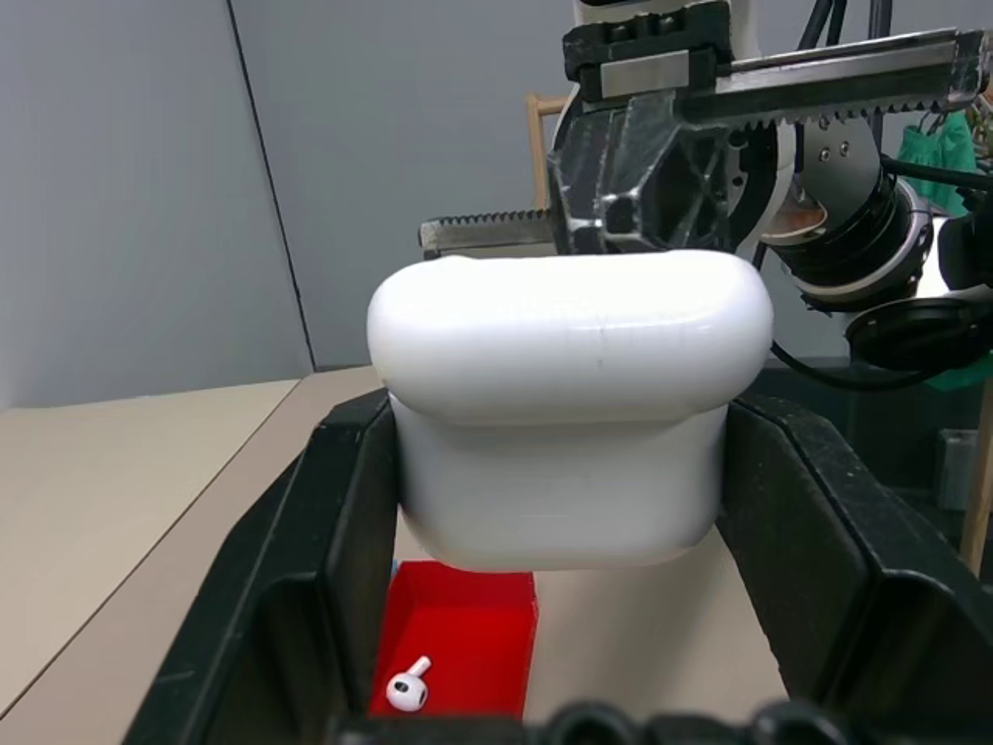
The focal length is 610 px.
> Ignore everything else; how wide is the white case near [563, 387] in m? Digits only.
0.044
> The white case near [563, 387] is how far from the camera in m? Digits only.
0.072
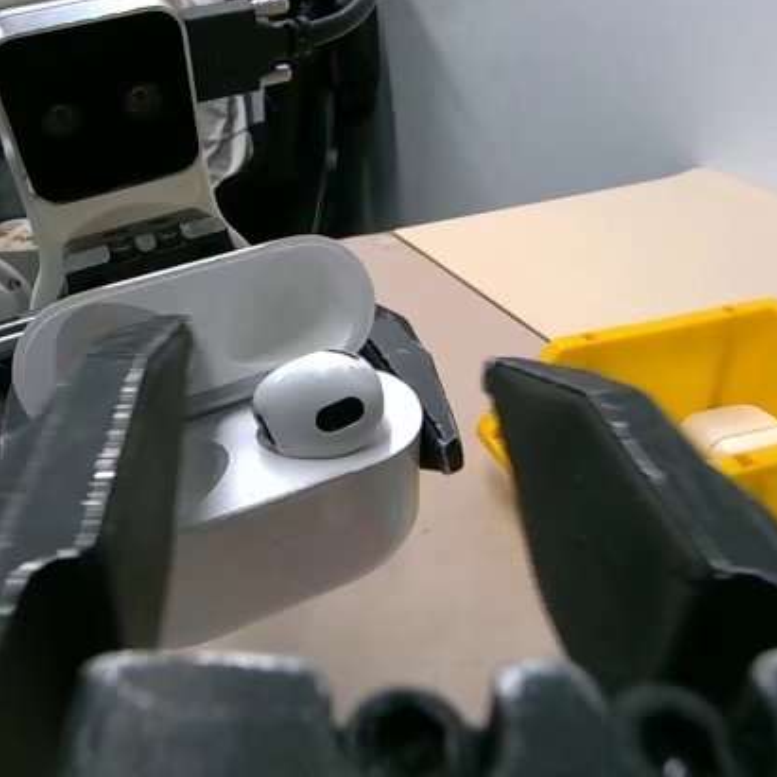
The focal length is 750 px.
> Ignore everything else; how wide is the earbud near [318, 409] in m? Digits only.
0.019
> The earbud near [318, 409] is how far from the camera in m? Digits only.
0.107
